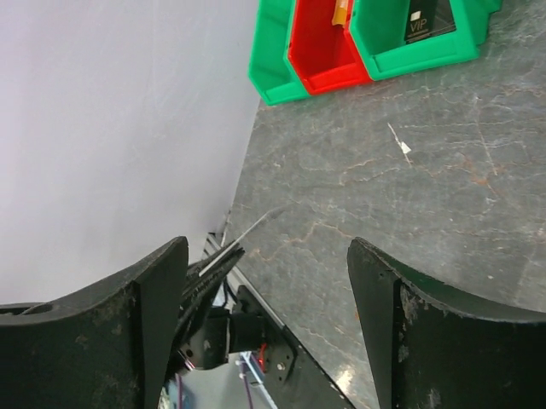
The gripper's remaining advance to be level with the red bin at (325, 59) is 15.7 inches.
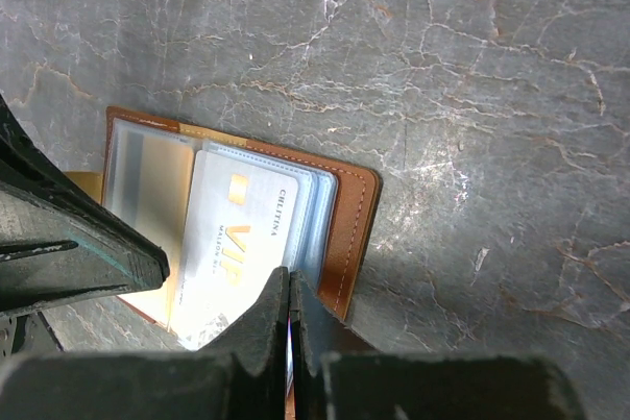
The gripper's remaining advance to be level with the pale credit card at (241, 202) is 1.1 inches.
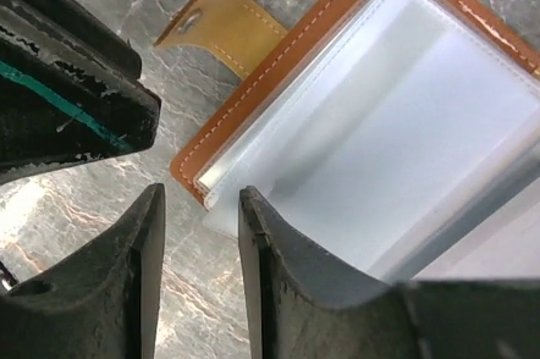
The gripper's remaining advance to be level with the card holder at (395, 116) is 0.5 inches.
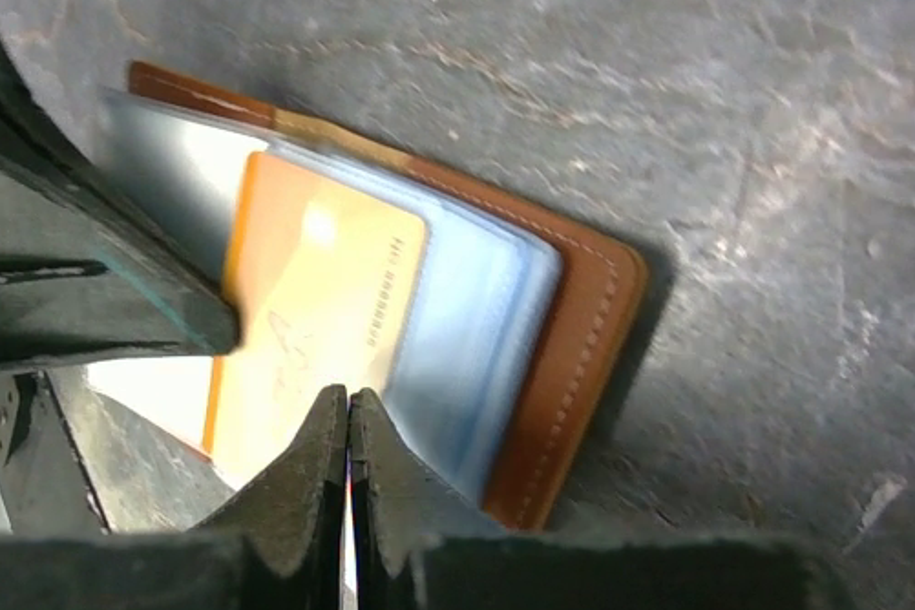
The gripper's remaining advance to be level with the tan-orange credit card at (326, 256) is 1.2 inches.
